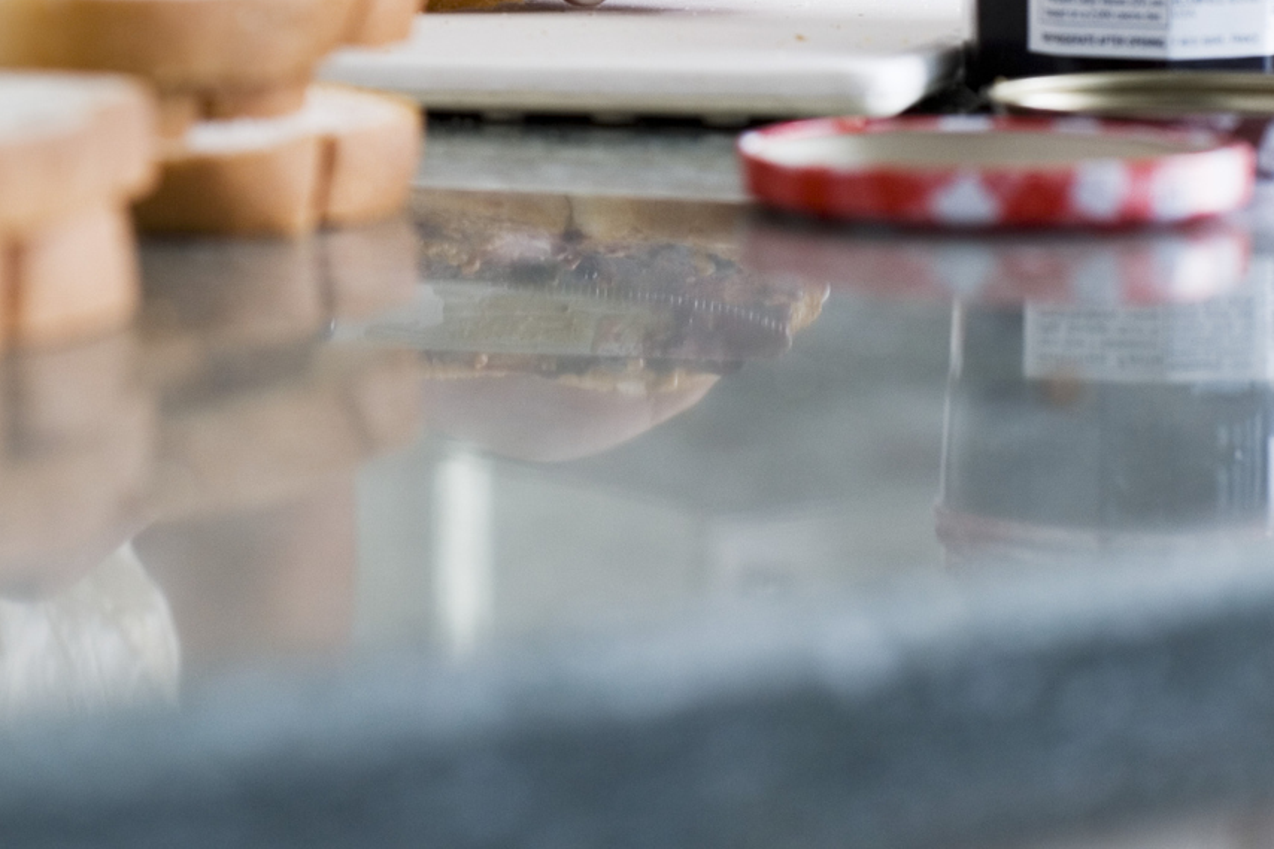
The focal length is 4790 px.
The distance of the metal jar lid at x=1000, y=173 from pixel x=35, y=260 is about 168 millimeters.
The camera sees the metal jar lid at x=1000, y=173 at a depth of 761 millimeters.
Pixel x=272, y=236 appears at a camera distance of 755 millimeters.
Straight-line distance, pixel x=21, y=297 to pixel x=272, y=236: 83 millimeters.
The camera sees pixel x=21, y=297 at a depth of 679 millimeters.
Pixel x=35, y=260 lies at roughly 677 millimeters from the camera.
